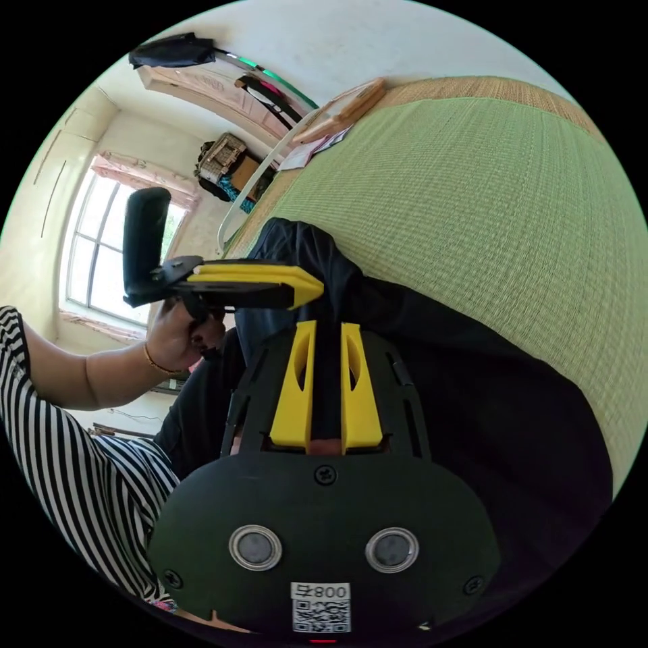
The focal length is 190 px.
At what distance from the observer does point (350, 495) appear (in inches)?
1.56

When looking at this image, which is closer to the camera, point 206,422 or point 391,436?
point 391,436

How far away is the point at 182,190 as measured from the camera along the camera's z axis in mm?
1540

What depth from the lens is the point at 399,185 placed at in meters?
0.174

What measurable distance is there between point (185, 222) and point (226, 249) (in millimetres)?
2177

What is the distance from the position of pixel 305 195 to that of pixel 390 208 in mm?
246

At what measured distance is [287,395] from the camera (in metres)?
0.074

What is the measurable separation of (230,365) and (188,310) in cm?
19.2

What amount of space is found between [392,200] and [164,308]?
267 mm

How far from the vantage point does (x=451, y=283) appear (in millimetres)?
119

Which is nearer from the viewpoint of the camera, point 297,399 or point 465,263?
point 297,399

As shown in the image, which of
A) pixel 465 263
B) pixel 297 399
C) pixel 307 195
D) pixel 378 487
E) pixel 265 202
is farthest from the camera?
pixel 265 202

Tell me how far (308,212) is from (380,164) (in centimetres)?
14.7

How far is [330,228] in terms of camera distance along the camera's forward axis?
0.788ft

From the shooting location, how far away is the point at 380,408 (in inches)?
2.74

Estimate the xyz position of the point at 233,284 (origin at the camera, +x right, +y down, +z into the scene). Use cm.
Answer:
(-7.0, -3.5, 13.1)

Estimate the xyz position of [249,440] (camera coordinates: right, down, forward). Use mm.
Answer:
(-27, 38, 58)

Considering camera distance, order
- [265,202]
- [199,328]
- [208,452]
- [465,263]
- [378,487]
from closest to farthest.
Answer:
1. [378,487]
2. [465,263]
3. [199,328]
4. [208,452]
5. [265,202]

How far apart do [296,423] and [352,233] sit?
21.1cm

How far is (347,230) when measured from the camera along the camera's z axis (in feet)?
0.703

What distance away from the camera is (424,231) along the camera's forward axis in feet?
0.469

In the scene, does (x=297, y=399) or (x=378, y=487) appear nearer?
(x=378, y=487)

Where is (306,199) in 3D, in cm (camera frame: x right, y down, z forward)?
(-4.0, -26.4, 32.8)
